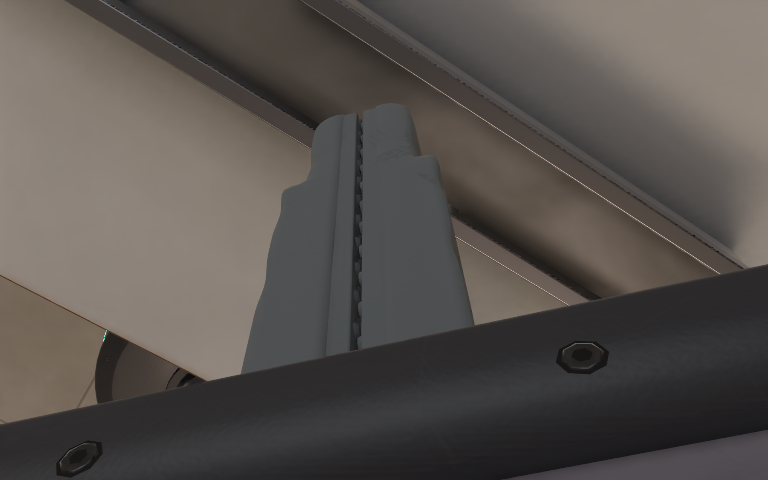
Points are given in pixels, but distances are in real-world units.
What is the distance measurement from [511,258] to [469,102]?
6.8cm

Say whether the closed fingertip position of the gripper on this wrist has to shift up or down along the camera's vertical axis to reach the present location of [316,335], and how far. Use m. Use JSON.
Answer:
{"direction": "down", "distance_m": 0.035}

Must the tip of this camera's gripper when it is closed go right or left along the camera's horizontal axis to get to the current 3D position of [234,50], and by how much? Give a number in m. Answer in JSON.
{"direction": "left", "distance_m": 0.054}

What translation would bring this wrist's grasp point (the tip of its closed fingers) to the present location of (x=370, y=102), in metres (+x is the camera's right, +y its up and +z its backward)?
(-0.002, 0.032, -0.103)

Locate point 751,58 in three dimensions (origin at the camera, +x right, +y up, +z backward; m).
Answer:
(0.151, 0.074, -0.300)

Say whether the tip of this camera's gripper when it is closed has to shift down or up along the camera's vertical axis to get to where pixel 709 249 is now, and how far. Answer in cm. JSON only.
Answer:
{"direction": "down", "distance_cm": 2.5}

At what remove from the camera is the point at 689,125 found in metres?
0.313

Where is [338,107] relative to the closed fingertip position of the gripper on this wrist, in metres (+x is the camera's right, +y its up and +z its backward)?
(-0.015, 0.031, -0.105)

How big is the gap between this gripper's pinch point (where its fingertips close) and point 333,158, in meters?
0.031

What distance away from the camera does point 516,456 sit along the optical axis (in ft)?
0.198

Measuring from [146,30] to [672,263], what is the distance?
0.232 meters

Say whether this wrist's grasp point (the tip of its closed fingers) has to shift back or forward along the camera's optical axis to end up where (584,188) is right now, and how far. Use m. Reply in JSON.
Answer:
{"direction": "forward", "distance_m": 0.116}

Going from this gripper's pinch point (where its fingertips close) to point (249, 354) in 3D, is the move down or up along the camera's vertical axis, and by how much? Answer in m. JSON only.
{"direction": "down", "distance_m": 0.037}

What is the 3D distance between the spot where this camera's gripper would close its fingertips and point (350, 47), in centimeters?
10.8

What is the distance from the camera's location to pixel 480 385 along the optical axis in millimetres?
68

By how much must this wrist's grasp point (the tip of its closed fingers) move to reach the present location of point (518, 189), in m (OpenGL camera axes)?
(0.058, -0.001, -0.117)

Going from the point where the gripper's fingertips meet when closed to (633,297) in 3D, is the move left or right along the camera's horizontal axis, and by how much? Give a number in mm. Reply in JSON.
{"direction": "right", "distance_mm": 28}

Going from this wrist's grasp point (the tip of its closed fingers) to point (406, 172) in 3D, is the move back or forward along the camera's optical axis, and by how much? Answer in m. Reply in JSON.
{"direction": "back", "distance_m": 0.045}

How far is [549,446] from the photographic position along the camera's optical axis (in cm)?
6.0

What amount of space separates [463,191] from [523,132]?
37mm
